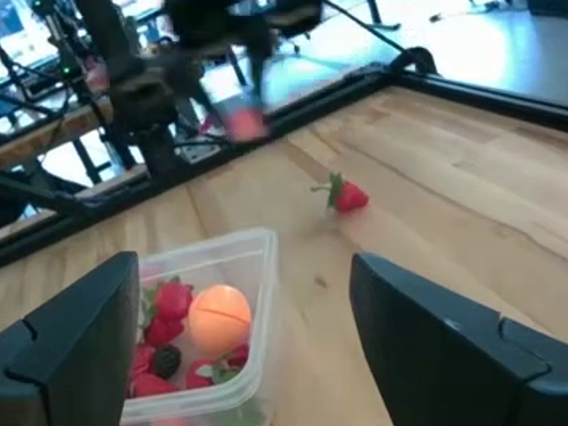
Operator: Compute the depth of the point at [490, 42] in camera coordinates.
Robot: 377.3 cm
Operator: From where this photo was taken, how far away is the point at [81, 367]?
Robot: 6.8 cm
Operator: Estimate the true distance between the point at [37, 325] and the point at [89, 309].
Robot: 0.8 cm
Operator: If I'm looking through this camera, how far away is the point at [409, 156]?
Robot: 60.8 cm
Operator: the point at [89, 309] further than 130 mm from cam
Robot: no
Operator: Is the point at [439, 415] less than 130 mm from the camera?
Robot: yes
